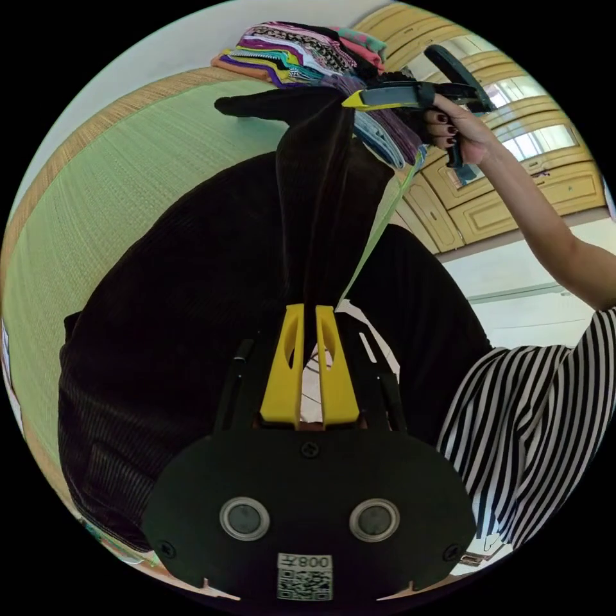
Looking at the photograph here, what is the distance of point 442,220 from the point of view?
3.881 feet

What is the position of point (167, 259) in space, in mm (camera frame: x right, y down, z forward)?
(-176, -67, 176)

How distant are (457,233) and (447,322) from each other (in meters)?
1.551

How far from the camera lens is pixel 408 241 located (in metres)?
0.361

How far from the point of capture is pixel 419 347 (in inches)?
11.81

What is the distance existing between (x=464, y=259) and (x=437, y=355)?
1.613 m

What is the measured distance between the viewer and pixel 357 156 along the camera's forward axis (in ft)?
1.273

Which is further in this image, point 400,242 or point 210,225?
point 400,242

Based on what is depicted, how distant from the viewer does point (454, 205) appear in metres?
1.013

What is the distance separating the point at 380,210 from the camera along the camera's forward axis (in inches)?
14.46

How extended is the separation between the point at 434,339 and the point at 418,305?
2.83 inches

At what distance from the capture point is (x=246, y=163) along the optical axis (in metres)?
0.228

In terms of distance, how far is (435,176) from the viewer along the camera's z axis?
93.8 cm

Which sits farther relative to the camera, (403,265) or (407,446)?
(403,265)

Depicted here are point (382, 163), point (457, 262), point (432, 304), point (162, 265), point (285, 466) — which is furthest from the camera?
point (457, 262)

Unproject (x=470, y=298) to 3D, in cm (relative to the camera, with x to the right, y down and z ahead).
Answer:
(177.0, -17.1, 151.0)

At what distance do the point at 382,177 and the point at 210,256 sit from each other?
1.681ft

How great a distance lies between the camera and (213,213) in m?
0.203

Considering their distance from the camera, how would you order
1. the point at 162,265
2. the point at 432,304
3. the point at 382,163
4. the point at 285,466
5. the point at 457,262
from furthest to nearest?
1. the point at 457,262
2. the point at 382,163
3. the point at 432,304
4. the point at 162,265
5. the point at 285,466

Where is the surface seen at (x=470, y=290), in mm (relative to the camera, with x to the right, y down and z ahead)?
(1693, -239, 1449)

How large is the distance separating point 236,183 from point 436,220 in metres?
1.691

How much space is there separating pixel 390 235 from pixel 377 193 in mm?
129

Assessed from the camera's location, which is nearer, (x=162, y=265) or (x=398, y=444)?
(x=398, y=444)
